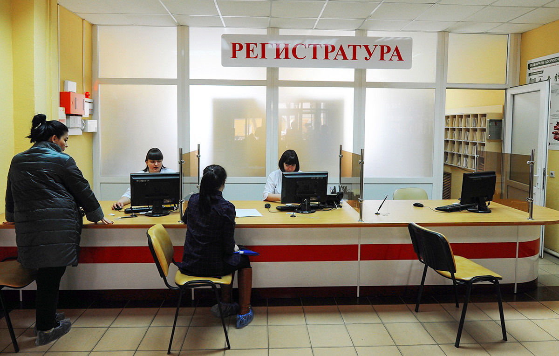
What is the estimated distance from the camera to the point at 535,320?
3.33 metres

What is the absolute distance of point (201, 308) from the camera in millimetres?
3525

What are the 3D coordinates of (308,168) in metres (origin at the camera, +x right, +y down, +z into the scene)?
(0.43, -0.14, 6.12)

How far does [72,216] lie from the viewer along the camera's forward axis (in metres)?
2.95

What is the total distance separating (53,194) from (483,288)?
12.0ft

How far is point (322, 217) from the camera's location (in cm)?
372

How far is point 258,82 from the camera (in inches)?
233

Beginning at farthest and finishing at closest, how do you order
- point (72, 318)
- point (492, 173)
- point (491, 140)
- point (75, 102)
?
point (491, 140) > point (75, 102) > point (492, 173) > point (72, 318)

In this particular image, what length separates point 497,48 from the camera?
607 cm

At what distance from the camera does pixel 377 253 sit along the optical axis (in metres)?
3.68

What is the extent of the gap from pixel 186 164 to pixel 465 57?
4426mm

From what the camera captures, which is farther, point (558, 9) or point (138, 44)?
point (138, 44)

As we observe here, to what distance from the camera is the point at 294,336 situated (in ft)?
10.1

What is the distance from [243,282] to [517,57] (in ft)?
17.4

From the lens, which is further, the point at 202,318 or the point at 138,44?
the point at 138,44

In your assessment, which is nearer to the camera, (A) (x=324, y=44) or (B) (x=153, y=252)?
(B) (x=153, y=252)

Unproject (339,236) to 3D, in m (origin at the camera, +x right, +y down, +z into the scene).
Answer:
(0.52, 0.50, 3.61)

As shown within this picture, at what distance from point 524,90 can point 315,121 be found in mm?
2800

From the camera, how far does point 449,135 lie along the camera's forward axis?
877 cm

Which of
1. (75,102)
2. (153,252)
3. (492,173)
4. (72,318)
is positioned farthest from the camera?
(75,102)

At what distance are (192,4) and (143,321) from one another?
137 inches

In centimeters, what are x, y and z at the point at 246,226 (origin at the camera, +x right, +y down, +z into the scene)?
(-27, 40, 343)

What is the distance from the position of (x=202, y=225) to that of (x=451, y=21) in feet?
14.4
